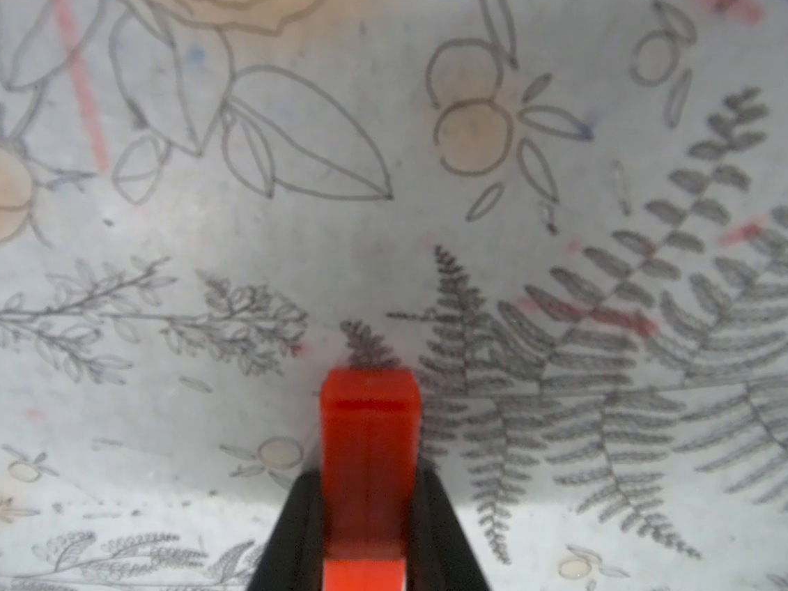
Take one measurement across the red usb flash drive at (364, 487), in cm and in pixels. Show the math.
Real span ~ 1.6 cm
Opposite edges: (322, 487), (413, 487)
Span in pixels = 413 - 322 = 91 px
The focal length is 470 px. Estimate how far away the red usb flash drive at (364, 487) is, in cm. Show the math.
Depth = focal length * real span / span in pixels = 470 * 1.6 / 91 = 8.3 cm
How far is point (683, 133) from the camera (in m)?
0.065
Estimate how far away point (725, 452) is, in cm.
9.1
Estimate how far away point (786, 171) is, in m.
0.067
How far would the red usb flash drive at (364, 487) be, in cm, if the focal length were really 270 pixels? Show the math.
Depth = focal length * real span / span in pixels = 270 * 1.6 / 91 = 4.7 cm
